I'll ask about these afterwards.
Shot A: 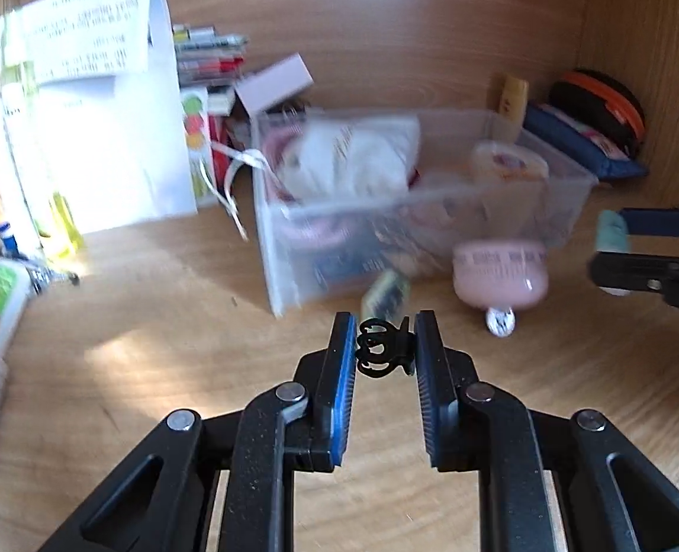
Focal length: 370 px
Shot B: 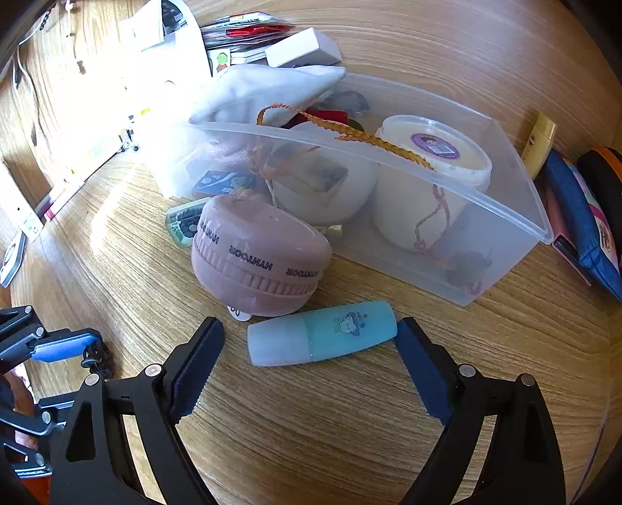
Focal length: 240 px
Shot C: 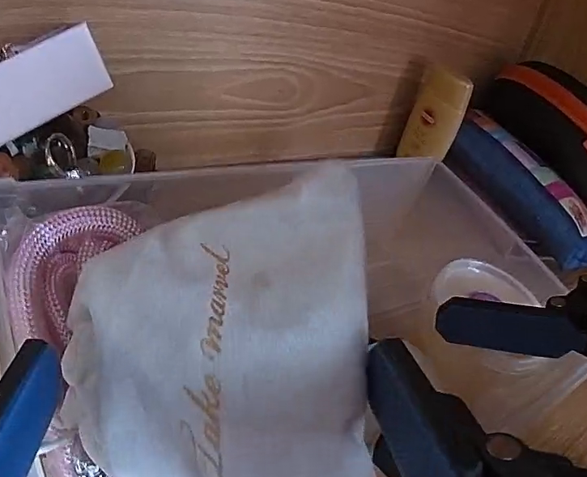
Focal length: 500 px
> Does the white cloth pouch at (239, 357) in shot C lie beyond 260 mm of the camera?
No
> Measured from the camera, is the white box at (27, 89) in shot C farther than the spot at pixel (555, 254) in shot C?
No
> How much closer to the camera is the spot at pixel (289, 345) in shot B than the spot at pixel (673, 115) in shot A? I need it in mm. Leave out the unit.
178
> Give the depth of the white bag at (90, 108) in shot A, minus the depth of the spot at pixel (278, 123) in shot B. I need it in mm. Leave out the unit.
97
